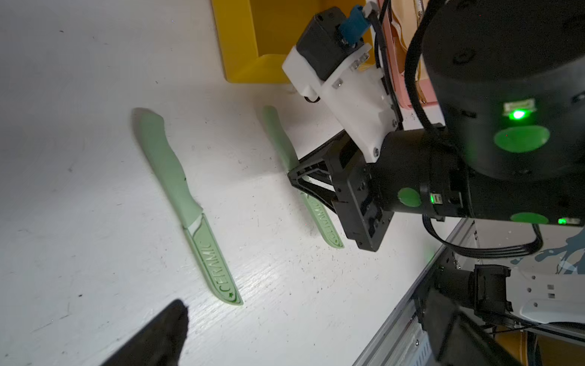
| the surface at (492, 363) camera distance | 6.4 cm |
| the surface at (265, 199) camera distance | 26.7 cm |
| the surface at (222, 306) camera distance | 23.4 cm |
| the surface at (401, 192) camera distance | 16.5 cm |
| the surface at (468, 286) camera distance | 46.0 cm |
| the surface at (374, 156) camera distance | 17.1 cm |
